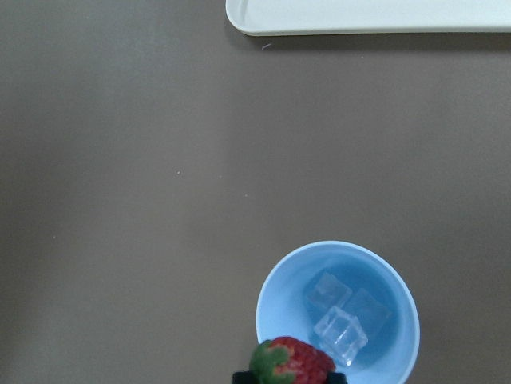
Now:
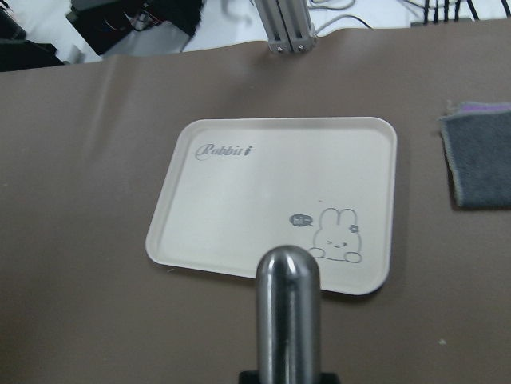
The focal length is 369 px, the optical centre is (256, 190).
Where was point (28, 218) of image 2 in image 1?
[43, 14]
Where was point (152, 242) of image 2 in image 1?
[233, 10]
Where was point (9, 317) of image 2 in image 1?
[37, 136]
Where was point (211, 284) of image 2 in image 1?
[339, 56]
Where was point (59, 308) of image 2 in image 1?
[105, 117]
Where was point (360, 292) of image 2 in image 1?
out of view
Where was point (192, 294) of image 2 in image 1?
[308, 73]
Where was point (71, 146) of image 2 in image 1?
out of view
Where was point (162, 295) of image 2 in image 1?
[258, 81]
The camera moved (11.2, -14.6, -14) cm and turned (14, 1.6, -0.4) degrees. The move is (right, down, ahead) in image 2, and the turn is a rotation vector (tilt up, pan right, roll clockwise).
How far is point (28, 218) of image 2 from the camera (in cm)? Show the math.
Match in image 1: (43, 14)
Lens distortion: small
Corrected for the turn = (43, 14) rotated by (-14, -1.6, 0.4) degrees = (48, 112)
Shift in y = 112 - 218 = -106 px
Pixels from centre = 112 - 190 = -78 px
Depth = (focal length * move down - pixels from centre * move ahead) / shift = (369 * (-14.6) - (-78) * (-14)) / (-106) = (-5387.4 - 1092) / (-106) = -6479.4 / (-106) = 61.1 cm
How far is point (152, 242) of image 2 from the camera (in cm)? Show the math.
Match in image 1: (233, 10)
Lens distortion: small
Corrected for the turn = (233, 10) rotated by (-14, -1.6, 0.4) degrees = (226, 111)
Shift in y = 111 - 242 = -131 px
Pixels from centre = 111 - 190 = -79 px
Depth = (focal length * move down - pixels from centre * move ahead) / shift = (369 * (-14.6) - (-79) * (-14)) / (-131) = (-5387.4 - 1106) / (-131) = -6493.4 / (-131) = 49.6 cm
